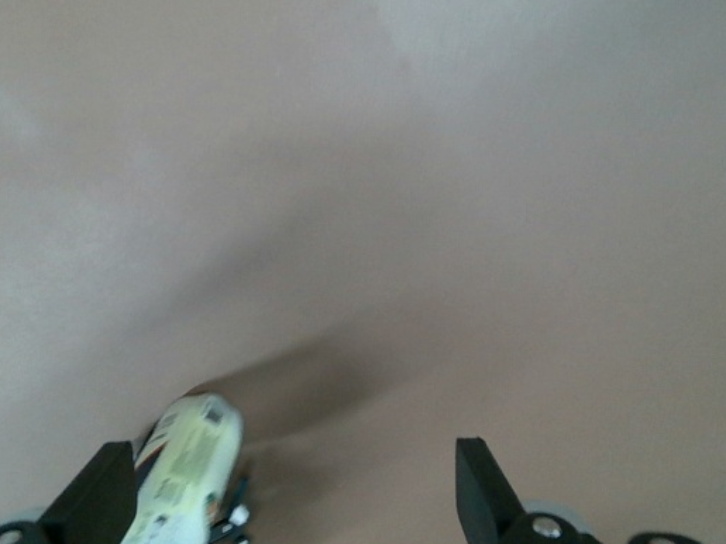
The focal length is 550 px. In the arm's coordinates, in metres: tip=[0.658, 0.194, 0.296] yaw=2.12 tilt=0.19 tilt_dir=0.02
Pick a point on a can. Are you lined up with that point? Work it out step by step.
Can: pixel (182, 479)
Where the gripper would land: (348, 224)
Offset right in the picture ≈ -0.113 m
Offset up in the picture ≈ -0.161 m
Picture right, in the arm's axes = (cos(yaw), sin(yaw)) = (cos(2.12), sin(2.12)) = (-0.522, 0.853)
Picture up, in the arm's axes = (-sin(yaw), cos(yaw)) = (-0.853, -0.522)
Move = offset right × picture right + offset up × picture up = -0.113 × (-0.522, 0.853) + (-0.161) × (-0.853, -0.522) = (0.196, -0.012) m
New position = tip + move = (0.658, 0.194) + (0.196, -0.012) = (0.854, 0.182) m
Length of the move = √(0.196² + (-0.012)²) = 0.196 m
Lined up (within 0.02 m)? 0.196 ≥ 0.02, so no
